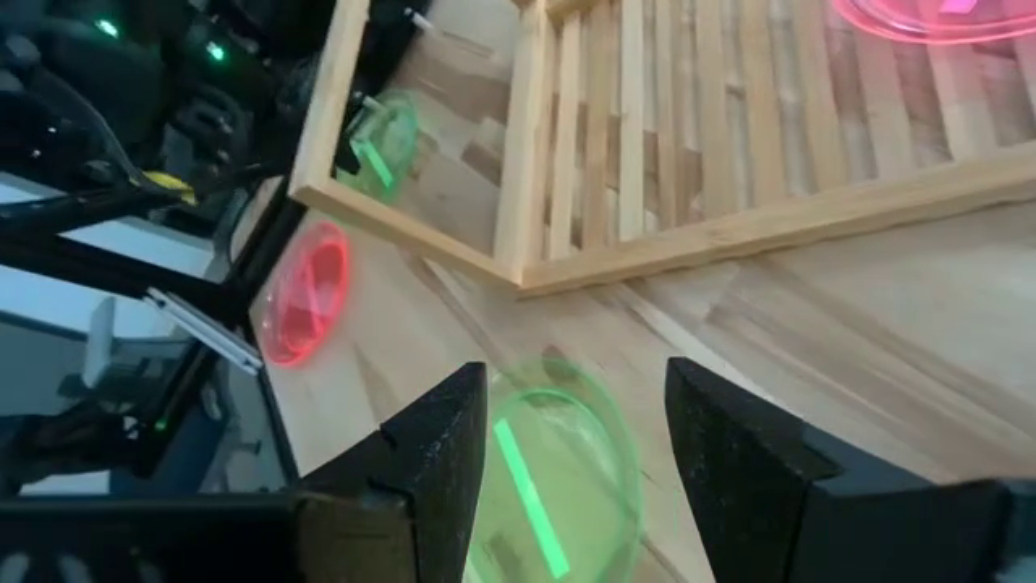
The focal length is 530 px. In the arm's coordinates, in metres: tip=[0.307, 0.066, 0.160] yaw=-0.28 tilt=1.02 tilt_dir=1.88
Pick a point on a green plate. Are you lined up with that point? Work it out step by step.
Green plate: at (556, 533)
Going straight down, the gripper lands at: (821, 456)
Gap right in the image ≈ -0.146 m
Gap up in the image ≈ -0.032 m
Image right, in the arm's axes = (cos(yaw), sin(yaw)) = (cos(-0.28), sin(-0.28)) = (0.961, -0.276)
Image up, in the arm's axes = (-sin(yaw), cos(yaw)) = (0.276, 0.961)
Move = gap right × image right + gap up × image up = -0.146 × (0.961, -0.276) + (-0.032) × (0.276, 0.961) = (-0.149, 0.010) m
Target = tip + move = (0.307, 0.066) + (-0.149, 0.010) = (0.158, 0.076) m
Distance to move = √((-0.149)² + 0.010²) = 0.149 m
Lined up (within 0.02 m)? 0.149 ≥ 0.02, so no
